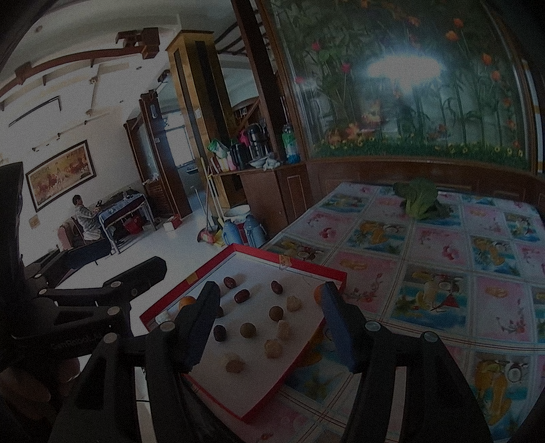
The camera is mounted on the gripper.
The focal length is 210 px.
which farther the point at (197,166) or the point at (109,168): the point at (109,168)
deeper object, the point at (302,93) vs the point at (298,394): the point at (302,93)
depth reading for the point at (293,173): 1.59 m
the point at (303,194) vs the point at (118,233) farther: the point at (118,233)
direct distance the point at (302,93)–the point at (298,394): 1.70 m
